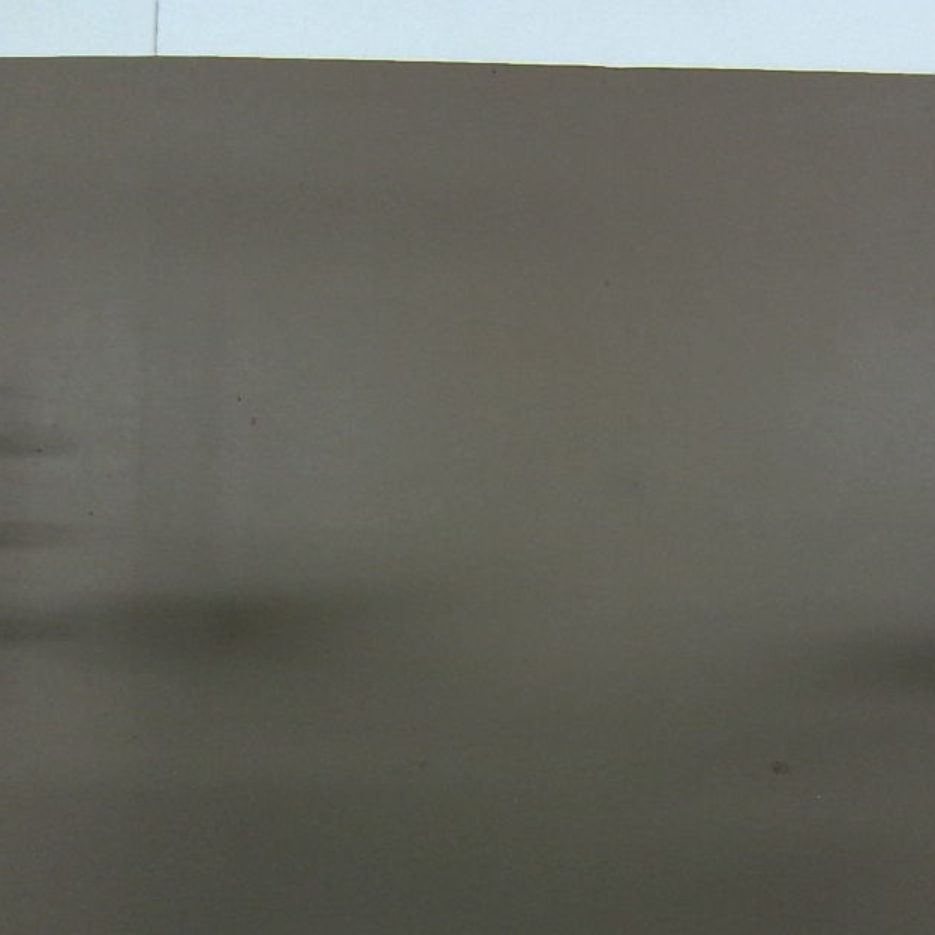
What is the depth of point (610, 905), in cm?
82.5
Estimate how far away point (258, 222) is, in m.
0.875
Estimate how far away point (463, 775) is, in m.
0.837
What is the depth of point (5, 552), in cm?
84.3
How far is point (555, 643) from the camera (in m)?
0.844
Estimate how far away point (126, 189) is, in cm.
87.4
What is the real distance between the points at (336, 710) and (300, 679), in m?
0.040
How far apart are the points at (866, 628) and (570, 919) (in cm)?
33.8
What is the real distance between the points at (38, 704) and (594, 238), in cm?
60.3
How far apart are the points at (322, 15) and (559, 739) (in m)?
0.657
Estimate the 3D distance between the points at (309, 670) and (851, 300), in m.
0.554
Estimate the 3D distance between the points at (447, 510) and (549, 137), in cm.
33.6
